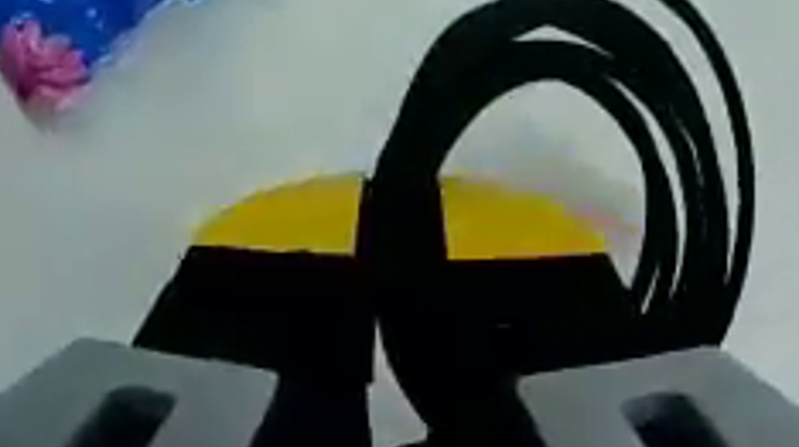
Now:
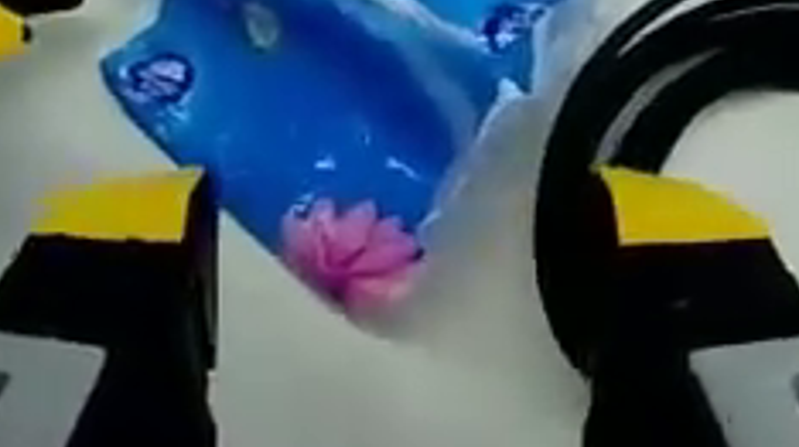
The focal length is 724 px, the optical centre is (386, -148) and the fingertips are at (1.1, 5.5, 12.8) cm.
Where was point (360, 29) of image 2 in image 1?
out of view
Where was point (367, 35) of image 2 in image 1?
out of view
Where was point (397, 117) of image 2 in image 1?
out of view
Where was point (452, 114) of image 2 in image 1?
out of view
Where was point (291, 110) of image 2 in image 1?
out of view
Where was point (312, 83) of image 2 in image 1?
out of view
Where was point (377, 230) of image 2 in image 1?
[66, 56]
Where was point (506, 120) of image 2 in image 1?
[168, 12]
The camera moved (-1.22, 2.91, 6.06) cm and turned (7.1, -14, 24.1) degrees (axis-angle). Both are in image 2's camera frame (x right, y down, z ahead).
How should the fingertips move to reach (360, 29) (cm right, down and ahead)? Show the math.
In image 1: out of view, so can't triangulate
Estimated depth ≈ 16.7 cm
Right of the camera = (x − centre x) × depth ÷ focal length = (360 − 386) × 16.7 ÷ 724 = -0.6 cm
Down from the camera = (y − centre y) × depth ÷ focal length = (29 − (-148)) × 16.7 ÷ 724 = 4.1 cm
From the fingertips = (right, down, depth) − fingertips = (-0.6, 4.1, 16.7) − (1.1, 5.5, 12.8) = (-1.7, -1.4, 3.9) cm
If I closed now, would that point be between the fingertips? no
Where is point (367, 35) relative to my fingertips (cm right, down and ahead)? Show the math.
In image 1: out of view, so can't triangulate
Estimated depth ≈ 16.6 cm
Right of the camera = (x − centre x) × depth ÷ focal length = (367 − 386) × 16.6 ÷ 724 = -0.4 cm
Down from the camera = (y − centre y) × depth ÷ focal length = (35 − (-148)) × 16.6 ÷ 724 = 4.2 cm
From the fingertips = (right, down, depth) − fingertips = (-0.4, 4.2, 16.6) − (1.1, 5.5, 12.8) = (-1.5, -1.3, 3.8) cm
If I closed now, would that point be between the fingertips? no
